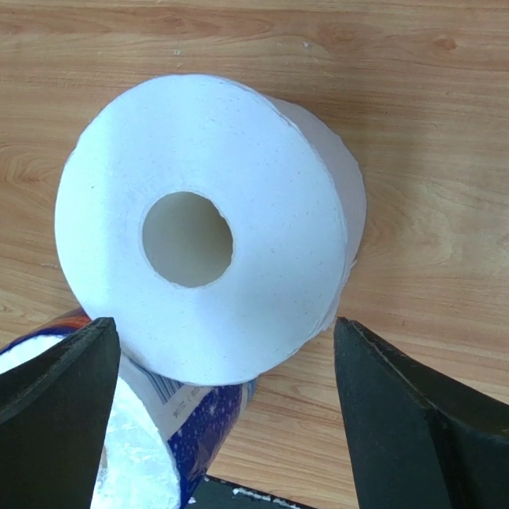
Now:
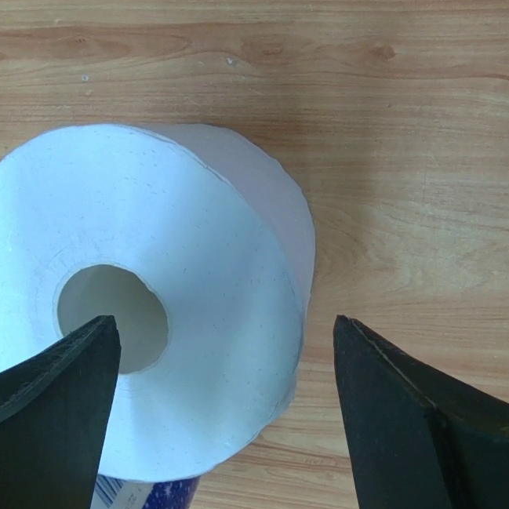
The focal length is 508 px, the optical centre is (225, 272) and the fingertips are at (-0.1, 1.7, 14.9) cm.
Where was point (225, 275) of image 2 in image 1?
[286, 207]
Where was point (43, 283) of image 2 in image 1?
[134, 204]
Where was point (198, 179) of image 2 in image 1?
[272, 125]
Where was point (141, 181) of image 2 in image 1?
[225, 123]
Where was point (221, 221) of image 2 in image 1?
[288, 161]
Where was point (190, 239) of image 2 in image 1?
[260, 174]
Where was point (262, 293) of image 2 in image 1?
[315, 224]
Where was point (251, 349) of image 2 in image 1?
[301, 272]
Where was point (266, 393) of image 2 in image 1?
[309, 312]
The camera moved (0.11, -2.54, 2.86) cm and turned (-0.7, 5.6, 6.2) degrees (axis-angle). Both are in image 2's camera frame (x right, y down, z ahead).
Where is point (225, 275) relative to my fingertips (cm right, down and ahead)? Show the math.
Same point in image 1: (286, 207)
Lens distortion: small
Corrected for the turn = (286, 207) rotated by (0.7, -5.6, -6.2) degrees = (229, 198)
Parallax in y = 198 - 275 = -77 px
Pixels from centre = 198 - 272 = -74 px
Depth = (focal length × move down - pixels from centre × move ahead) / parallax = (508 × (-2.54) - (-74) × 2.86) / (-77) = (-1290.32 - (-211.64)) / (-77) = -1078.68 / (-77) = 14.0 cm
Right of the camera = (x - centre x) × depth / focal length = (225 - 225) × 14.0 / 508 = 0.0 cm
Down from the camera = (y - centre y) × depth / focal length = (275 - 272) × 14.0 / 508 = 0.1 cm
From the fingertips = (right, down, depth) - fingertips = (0.0, 0.1, 14.0) - (-0.1, 1.7, 14.9) = (0.1, -1.6, -0.9) cm
Between the fingers? maybe
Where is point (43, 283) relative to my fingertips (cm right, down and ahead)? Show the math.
Same point in image 1: (134, 204)
Lens distortion: small
Corrected for the turn = (134, 204) rotated by (0.7, -5.6, -6.2) degrees = (74, 209)
Parallax in y = 209 - 283 = -74 px
Pixels from centre = 209 - 272 = -63 px
Depth = (focal length × move down - pixels from centre × move ahead) / parallax = (508 × (-2.54) - (-63) × 2.86) / (-74) = (-1290.32 - (-180.18)) / (-74) = -1110.14 / (-74) = 15.0 cm
Right of the camera = (x - centre x) × depth / focal length = (43 - 225) × 15.0 / 508 = -5.4 cm
Down from the camera = (y - centre y) × depth / focal length = (283 - 272) × 15.0 / 508 = 0.3 cm
From the fingertips = (right, down, depth) - fingertips = (-5.4, 0.3, 15.0) - (-0.1, 1.7, 14.9) = (-5.3, -1.4, 0.1) cm
Between the fingers? no
